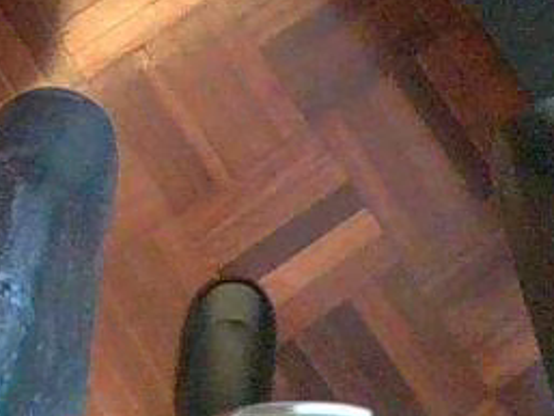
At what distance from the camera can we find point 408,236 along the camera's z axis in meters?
0.68

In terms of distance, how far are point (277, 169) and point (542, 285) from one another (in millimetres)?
569

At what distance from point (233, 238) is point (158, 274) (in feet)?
0.21

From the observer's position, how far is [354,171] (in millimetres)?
670

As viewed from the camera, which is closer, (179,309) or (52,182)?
(52,182)

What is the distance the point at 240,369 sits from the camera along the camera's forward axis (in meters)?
0.64

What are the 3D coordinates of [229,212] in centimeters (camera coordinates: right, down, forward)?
(-3.7, 0.3, 66.3)

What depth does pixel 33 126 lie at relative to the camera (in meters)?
0.09

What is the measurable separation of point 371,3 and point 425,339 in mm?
261

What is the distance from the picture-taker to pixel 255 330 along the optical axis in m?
0.65

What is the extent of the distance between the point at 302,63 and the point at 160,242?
174mm

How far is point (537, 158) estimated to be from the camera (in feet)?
0.32

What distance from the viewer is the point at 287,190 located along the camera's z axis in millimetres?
666

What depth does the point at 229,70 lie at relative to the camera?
65.7cm

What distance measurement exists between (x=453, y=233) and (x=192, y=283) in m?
0.20

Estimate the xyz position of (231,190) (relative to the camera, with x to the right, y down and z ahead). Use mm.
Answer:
(-35, -13, 662)

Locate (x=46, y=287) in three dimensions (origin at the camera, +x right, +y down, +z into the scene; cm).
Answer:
(-1.8, 0.6, 6.9)

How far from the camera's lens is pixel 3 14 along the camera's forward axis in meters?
0.64

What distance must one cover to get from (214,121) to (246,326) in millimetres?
153
